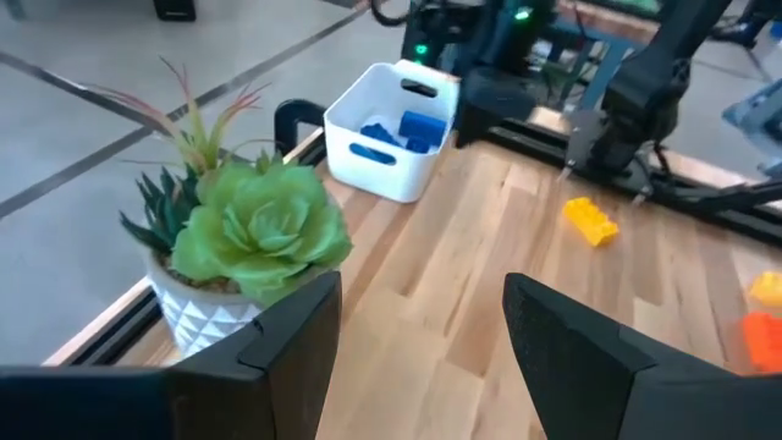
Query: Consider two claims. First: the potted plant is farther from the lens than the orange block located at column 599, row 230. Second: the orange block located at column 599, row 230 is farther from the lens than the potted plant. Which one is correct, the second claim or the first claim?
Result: the second claim
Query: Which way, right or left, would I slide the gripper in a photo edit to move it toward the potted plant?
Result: left
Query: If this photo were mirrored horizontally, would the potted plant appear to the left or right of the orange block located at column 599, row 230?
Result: right
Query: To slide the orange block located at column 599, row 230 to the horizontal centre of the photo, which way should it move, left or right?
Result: left
